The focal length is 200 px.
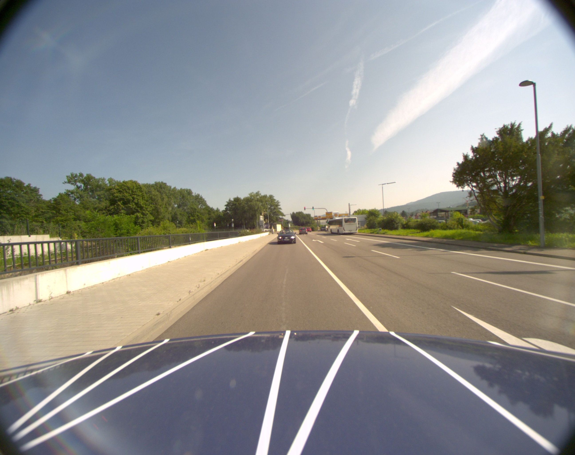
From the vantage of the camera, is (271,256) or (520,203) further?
(520,203)

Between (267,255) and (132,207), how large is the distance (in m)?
64.2

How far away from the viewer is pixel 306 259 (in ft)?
34.4

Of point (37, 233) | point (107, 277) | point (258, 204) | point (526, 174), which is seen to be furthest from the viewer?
point (258, 204)

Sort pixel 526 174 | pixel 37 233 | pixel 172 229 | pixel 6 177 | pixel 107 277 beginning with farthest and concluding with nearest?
pixel 6 177 > pixel 172 229 > pixel 37 233 > pixel 526 174 > pixel 107 277

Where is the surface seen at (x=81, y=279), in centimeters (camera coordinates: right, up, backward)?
(-554, -132, -542)

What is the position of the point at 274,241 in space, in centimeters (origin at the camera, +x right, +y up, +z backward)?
(-165, -141, -2429)

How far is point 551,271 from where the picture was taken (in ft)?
21.3

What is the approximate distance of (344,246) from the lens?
631 inches

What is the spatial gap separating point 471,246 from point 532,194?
4595mm

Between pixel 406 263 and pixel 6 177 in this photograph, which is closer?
pixel 406 263

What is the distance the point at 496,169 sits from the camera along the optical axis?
13.1 metres

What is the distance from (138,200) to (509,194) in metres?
77.1

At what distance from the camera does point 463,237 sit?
51.9 feet

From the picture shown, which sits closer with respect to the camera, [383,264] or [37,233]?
[383,264]

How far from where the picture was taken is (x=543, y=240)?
9.77 metres

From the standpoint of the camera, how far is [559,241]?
10.3 metres

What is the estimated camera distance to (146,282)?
6490mm

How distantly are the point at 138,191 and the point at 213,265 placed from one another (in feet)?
227

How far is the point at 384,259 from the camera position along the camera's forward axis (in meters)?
9.62

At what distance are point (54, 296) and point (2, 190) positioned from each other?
58403 millimetres

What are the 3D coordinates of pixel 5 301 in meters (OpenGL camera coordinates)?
(-5.44, -1.37, -3.88)

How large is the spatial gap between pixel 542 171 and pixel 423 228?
41.5ft
